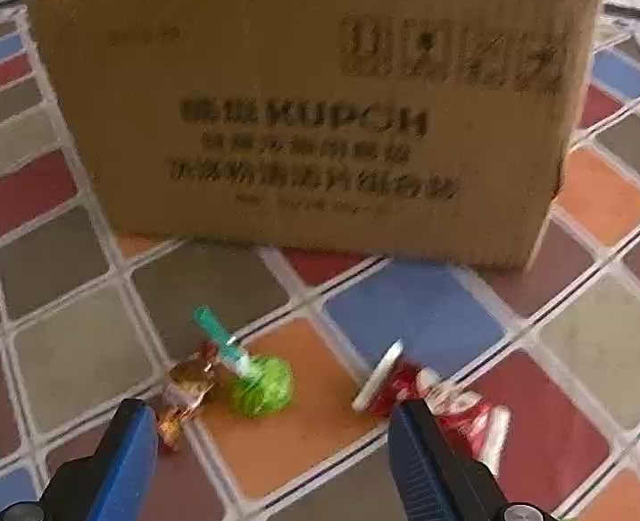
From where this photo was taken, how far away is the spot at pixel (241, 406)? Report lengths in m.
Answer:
0.218 meters.
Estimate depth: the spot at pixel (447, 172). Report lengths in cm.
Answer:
22.5 centimeters.
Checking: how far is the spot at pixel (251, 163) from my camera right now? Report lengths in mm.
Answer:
240 millimeters.
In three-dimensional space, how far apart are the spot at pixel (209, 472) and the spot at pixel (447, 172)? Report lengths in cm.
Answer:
15.8 centimeters.
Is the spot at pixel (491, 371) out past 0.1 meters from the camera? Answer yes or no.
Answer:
Yes.
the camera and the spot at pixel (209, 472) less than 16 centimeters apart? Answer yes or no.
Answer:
No.
